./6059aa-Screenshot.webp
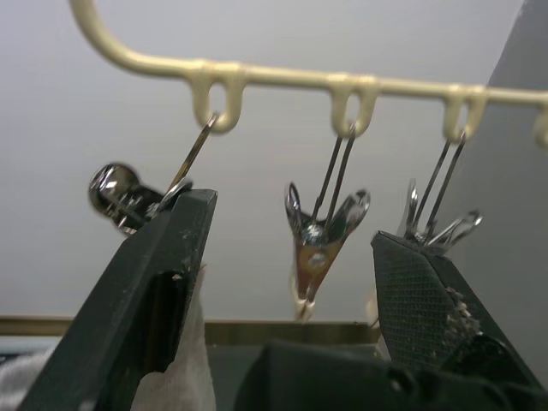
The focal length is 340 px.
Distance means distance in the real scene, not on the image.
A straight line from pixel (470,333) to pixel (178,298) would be 56 mm long.
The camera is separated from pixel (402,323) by 82 mm.
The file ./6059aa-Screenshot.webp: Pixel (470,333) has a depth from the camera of 63 mm.
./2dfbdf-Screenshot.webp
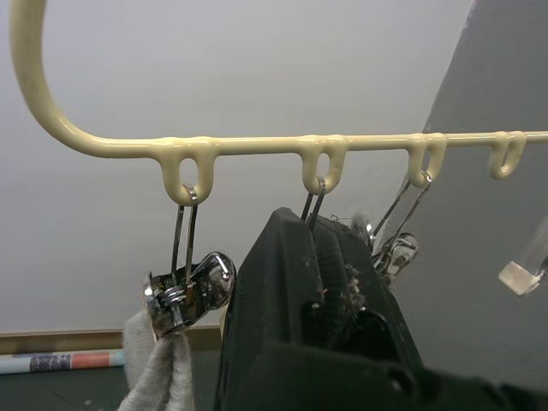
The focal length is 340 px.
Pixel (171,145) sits 97 mm from the camera.
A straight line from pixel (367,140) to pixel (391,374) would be 91 mm long.
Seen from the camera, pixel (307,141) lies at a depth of 109 mm.
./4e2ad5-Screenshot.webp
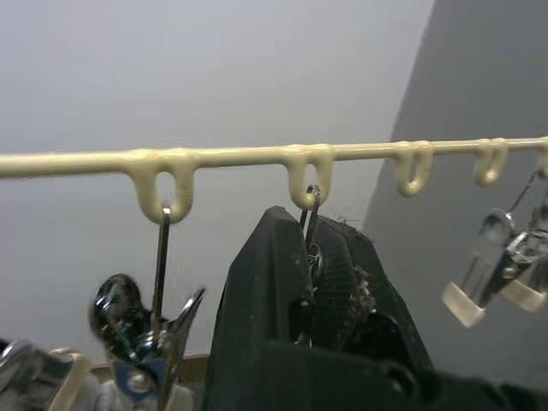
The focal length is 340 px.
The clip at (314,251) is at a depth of 84 mm.
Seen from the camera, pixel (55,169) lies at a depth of 88 mm.
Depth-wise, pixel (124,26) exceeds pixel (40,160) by 550 mm.
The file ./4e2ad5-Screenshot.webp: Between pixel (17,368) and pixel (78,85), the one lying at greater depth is pixel (78,85).
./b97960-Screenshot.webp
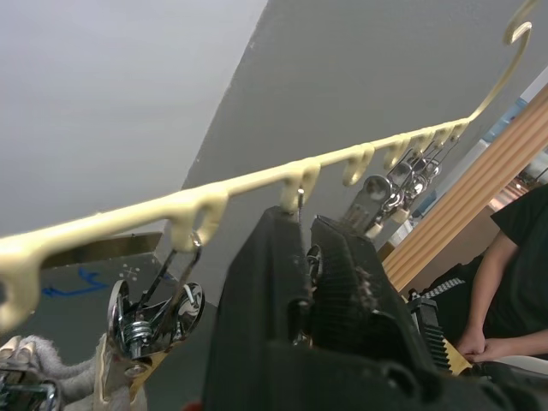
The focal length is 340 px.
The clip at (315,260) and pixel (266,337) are 30 mm apart.
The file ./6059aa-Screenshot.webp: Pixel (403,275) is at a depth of 87 mm.
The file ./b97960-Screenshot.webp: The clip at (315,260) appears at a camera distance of 86 mm.
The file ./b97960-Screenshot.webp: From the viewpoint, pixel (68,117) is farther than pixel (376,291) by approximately 617 mm.
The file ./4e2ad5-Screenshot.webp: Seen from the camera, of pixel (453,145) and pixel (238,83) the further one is pixel (238,83).
